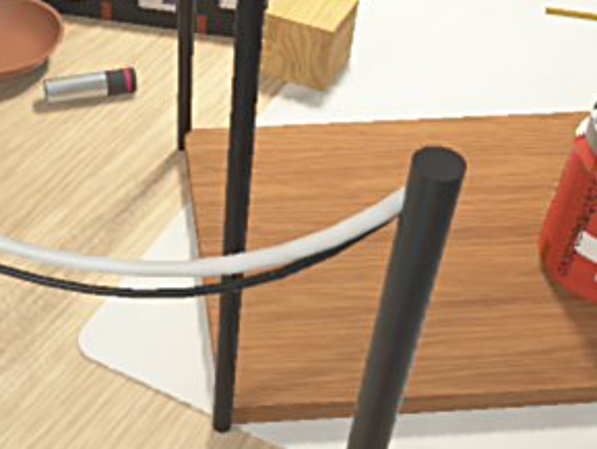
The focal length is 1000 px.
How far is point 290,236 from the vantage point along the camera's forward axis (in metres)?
0.60

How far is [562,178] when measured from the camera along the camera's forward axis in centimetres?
57.0

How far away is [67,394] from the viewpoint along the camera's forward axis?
0.52 m

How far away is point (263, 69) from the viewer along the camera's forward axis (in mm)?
742

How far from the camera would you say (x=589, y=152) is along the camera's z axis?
544 millimetres

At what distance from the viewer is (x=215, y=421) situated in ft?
1.66
